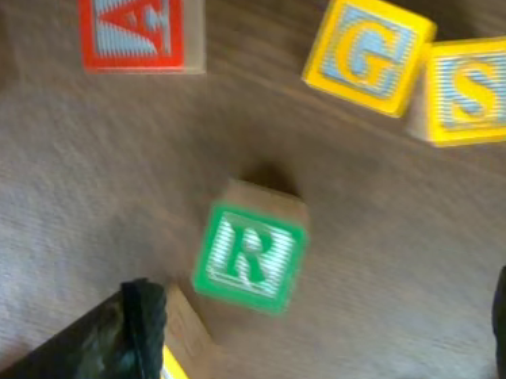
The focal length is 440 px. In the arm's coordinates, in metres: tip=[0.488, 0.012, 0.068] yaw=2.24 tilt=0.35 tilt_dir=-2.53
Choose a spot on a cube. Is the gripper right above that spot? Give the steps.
Cube: at (255, 241)
Spot straight below the gripper: (307, 237)
Error right in the image ≈ -0.017 m
Error up in the image ≈ -0.002 m
Image right, in the arm's axes = (cos(yaw), sin(yaw)) = (cos(2.24), sin(2.24)) = (-0.620, 0.784)
Image up, in the arm's axes = (-sin(yaw), cos(yaw)) = (-0.784, -0.620)
Move = error right × image right + error up × image up = -0.017 × (-0.620, 0.784) + (-0.002) × (-0.784, -0.620) = (0.012, -0.012) m
New position = tip + move = (0.488, 0.012) + (0.012, -0.012) = (0.500, 0.000) m
Distance to move = √(0.012² + (-0.012)²) = 0.017 m
Lined up (within 0.02 m)? 0.017 < 0.02, so yes
